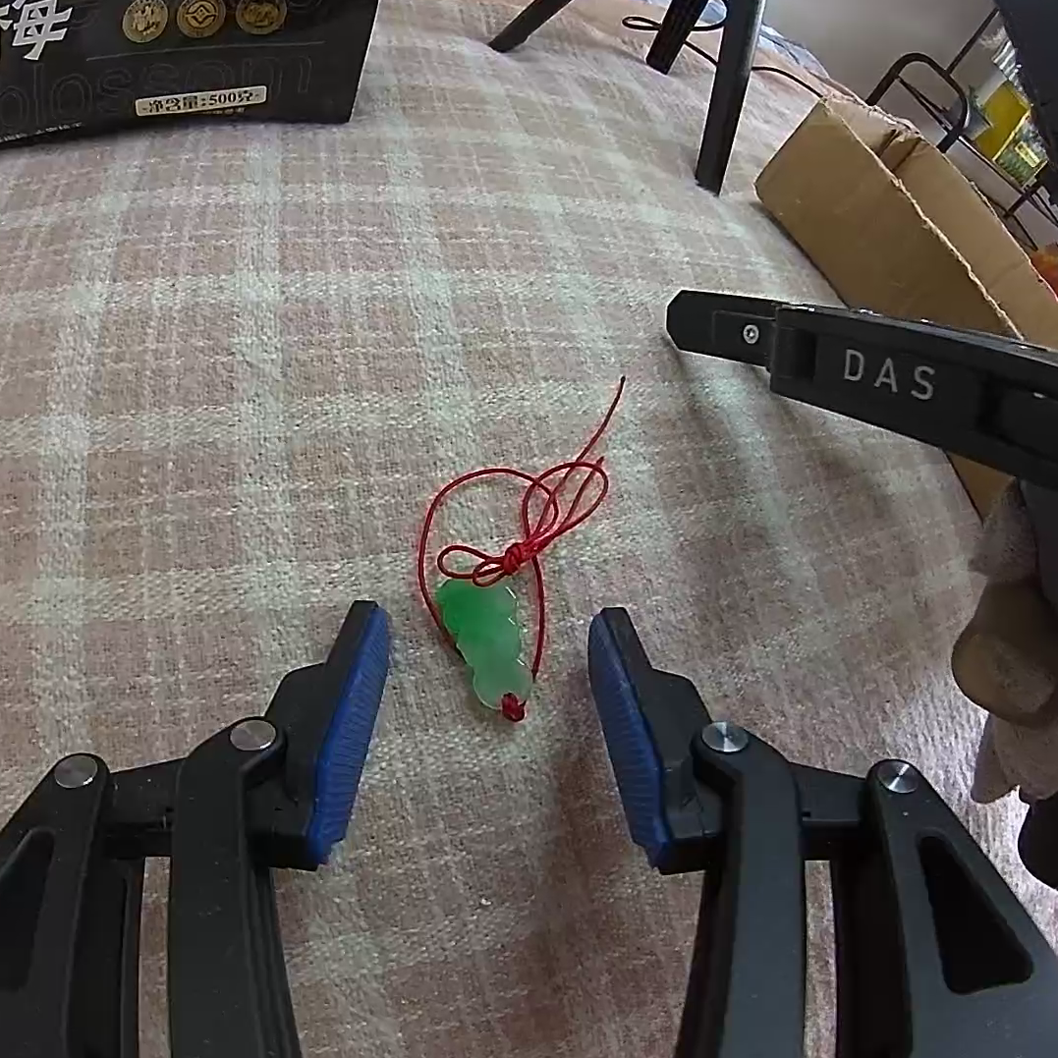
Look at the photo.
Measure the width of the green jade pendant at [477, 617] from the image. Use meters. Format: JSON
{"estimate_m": 0.014}

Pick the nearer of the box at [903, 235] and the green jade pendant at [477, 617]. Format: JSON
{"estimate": "green jade pendant"}

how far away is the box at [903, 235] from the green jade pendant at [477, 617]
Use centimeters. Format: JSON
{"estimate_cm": 21.5}

